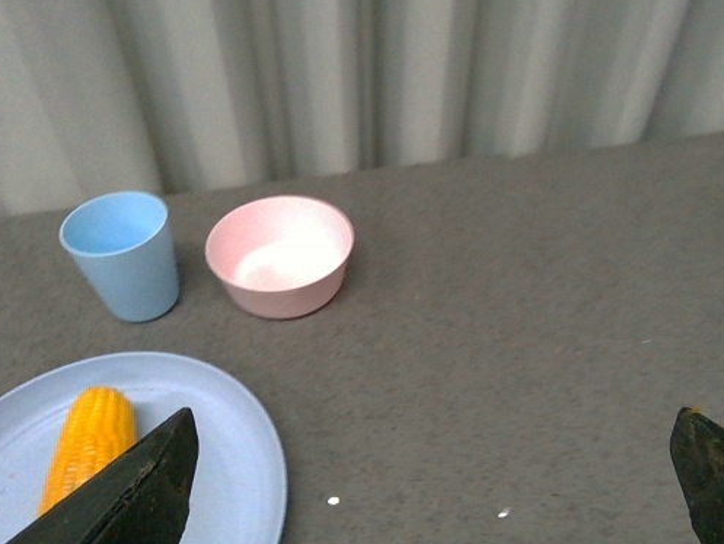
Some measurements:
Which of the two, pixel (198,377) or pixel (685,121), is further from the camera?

pixel (685,121)

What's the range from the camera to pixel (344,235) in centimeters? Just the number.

48.9

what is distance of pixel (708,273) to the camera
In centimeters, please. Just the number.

50.4

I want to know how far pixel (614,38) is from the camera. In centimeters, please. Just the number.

61.7

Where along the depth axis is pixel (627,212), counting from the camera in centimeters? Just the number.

57.6

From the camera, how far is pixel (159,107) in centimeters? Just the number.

58.3

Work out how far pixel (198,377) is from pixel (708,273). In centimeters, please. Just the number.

43.8

